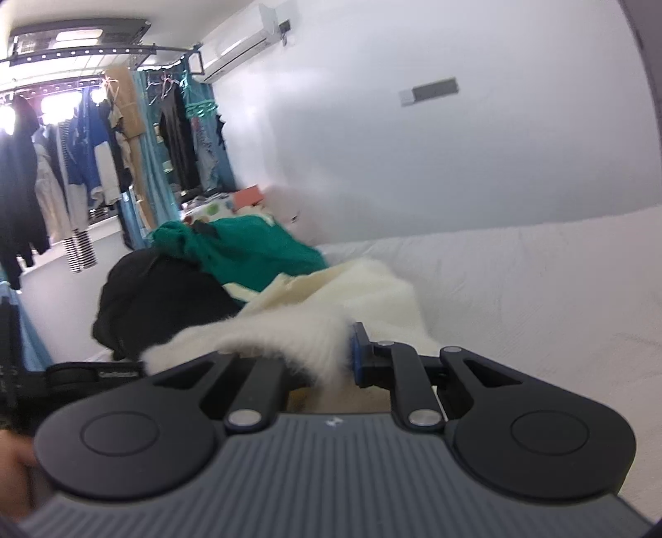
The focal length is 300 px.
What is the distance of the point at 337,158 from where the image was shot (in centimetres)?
195.3

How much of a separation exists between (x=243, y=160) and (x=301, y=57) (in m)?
0.946

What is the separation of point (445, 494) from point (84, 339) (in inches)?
106.14

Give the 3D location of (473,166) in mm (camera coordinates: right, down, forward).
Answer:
(756, -531, 1572)

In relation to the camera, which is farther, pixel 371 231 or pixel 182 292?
pixel 371 231

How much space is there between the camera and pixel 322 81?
1.800 m

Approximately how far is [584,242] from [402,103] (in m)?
1.408

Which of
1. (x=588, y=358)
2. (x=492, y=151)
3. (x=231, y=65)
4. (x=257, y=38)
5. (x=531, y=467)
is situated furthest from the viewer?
(x=231, y=65)

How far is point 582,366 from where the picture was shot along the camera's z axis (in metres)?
0.278

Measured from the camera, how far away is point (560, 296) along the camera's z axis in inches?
16.59

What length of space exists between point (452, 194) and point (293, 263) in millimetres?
1288

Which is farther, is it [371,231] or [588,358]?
[371,231]

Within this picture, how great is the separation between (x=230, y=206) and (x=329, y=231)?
2.325 ft

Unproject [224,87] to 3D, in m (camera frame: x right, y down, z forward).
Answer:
(-0.959, -1.457, 2.191)

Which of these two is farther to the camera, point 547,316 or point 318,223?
point 318,223

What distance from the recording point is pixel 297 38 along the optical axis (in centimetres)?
175.7

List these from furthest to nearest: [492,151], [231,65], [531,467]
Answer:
[231,65]
[492,151]
[531,467]

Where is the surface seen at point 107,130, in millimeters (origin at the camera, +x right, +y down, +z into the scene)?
(-1180, -667, 1162)

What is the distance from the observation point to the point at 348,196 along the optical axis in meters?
2.014

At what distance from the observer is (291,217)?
2.299 meters

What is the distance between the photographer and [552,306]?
0.409m

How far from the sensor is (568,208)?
1371 millimetres

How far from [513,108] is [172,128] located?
2029mm
